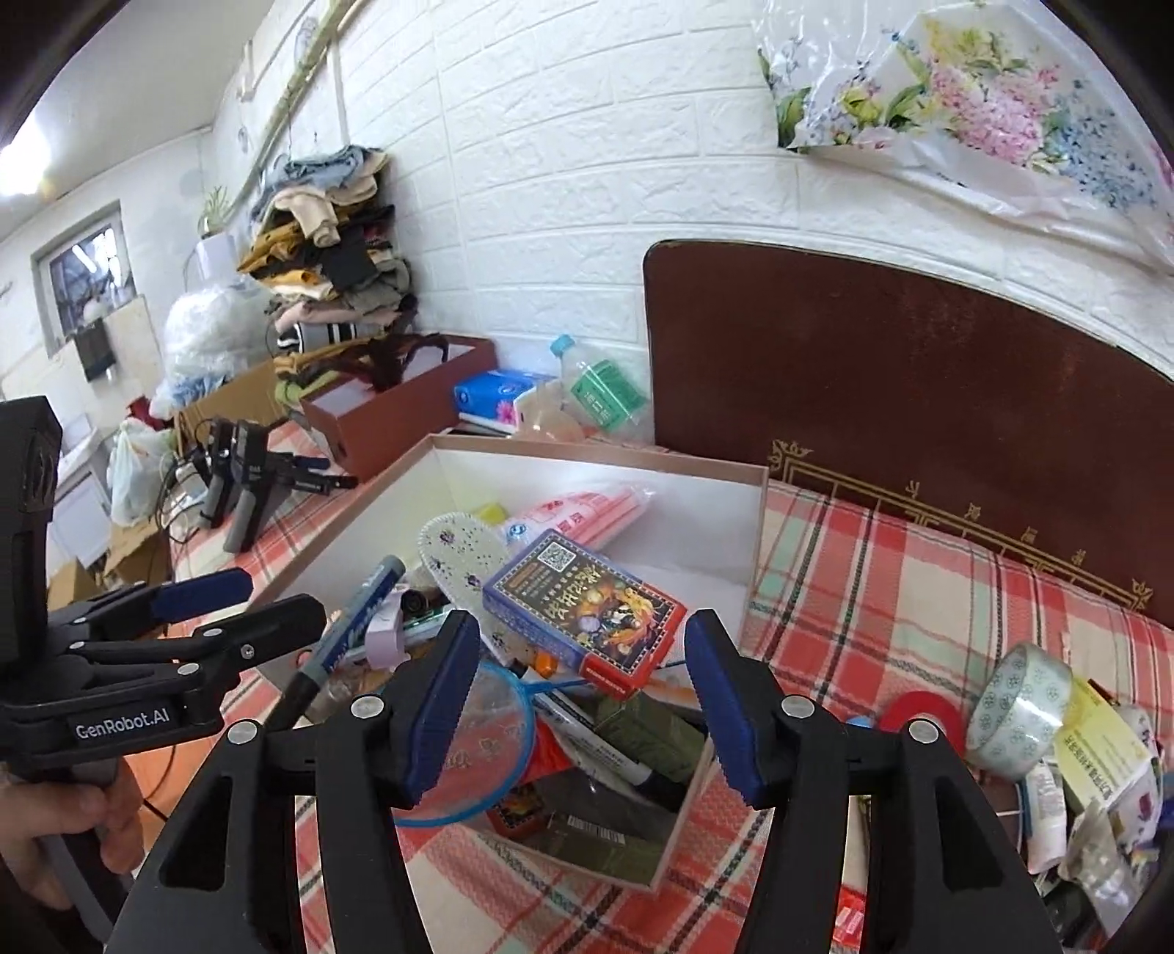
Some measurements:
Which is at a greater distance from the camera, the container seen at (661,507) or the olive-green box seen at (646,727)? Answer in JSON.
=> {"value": "container"}
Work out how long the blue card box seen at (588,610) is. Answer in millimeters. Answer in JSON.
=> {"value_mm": 92}
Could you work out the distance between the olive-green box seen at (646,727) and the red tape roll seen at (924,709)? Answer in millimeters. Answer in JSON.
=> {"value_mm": 204}
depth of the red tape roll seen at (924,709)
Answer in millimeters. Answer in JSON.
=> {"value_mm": 218}
